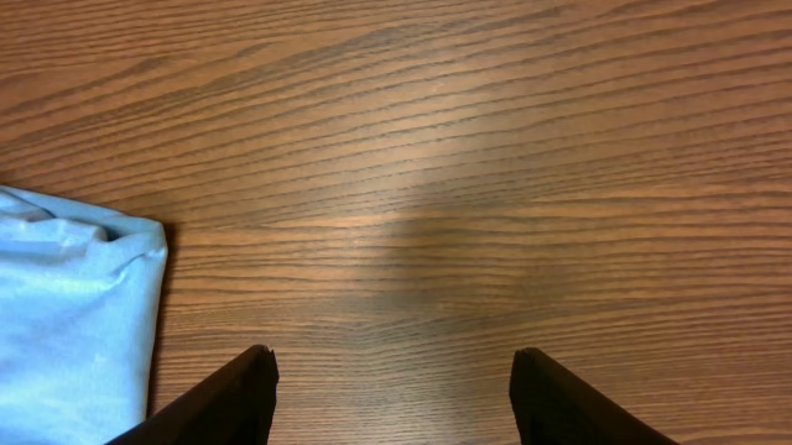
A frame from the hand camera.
**Question:** For alignment with the blue fabric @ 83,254, what lateral step should the arm take?
A. right by 21 cm
B. left by 21 cm
**Answer:** B. left by 21 cm

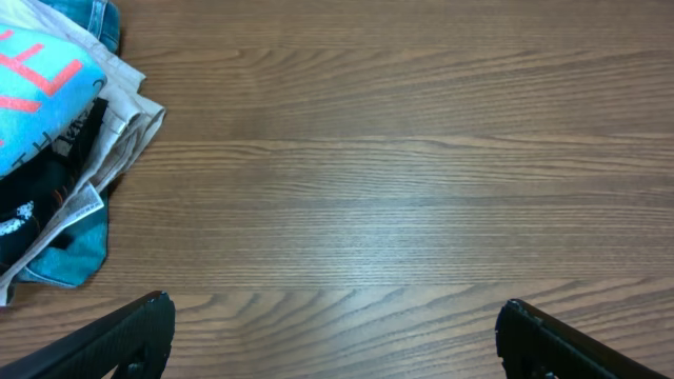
**Question:** For alignment with the cloth @ 53,79, what lateral step should the arm take?
A. left by 19 cm
B. right by 19 cm
**Answer:** A. left by 19 cm

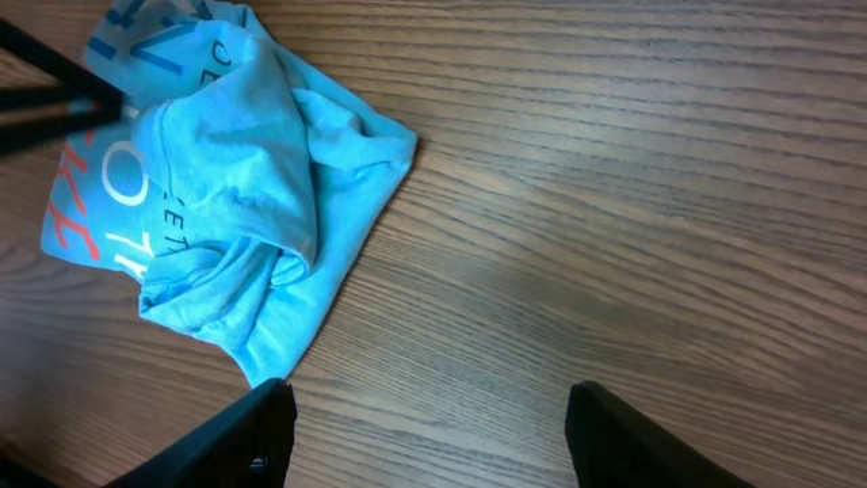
**Question:** For alignment with the blue fabric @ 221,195, what lateral step should the arm take?
A. left by 11 cm
B. right by 11 cm
**Answer:** A. left by 11 cm

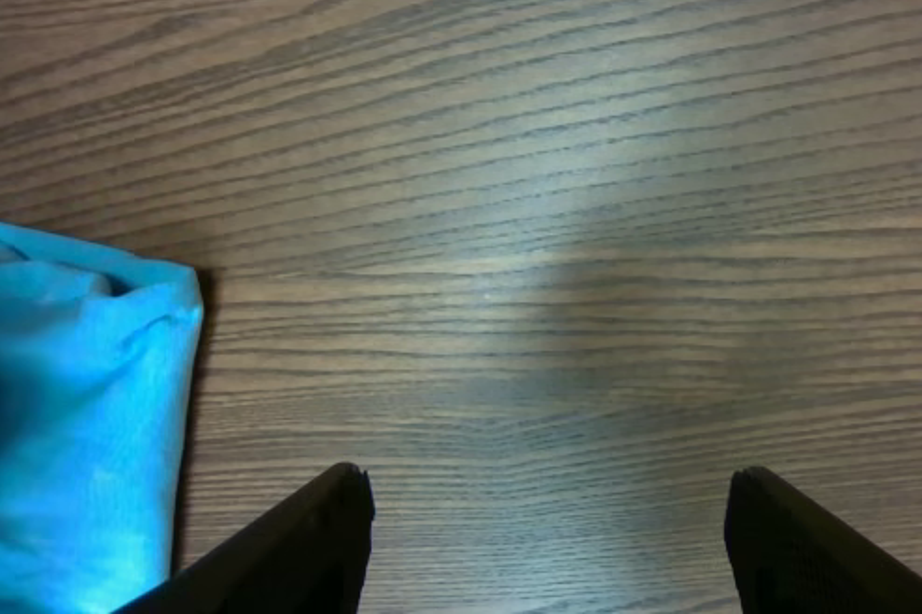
**Question:** For alignment with the blue fabric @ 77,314, what lateral step should the arm take?
A. left by 20 cm
B. right by 20 cm
**Answer:** A. left by 20 cm

